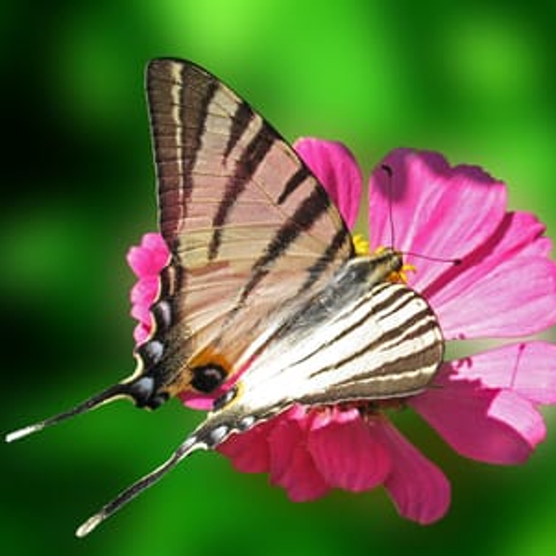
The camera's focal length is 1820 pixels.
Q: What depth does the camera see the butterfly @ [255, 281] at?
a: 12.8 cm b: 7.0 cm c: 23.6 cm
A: c
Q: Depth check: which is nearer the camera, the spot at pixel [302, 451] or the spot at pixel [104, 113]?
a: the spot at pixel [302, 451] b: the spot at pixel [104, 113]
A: a
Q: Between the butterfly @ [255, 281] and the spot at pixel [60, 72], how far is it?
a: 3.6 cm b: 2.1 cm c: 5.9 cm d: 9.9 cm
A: c
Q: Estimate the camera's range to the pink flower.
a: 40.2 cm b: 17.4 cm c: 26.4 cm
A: c
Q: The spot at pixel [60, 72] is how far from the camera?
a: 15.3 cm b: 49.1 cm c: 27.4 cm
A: c
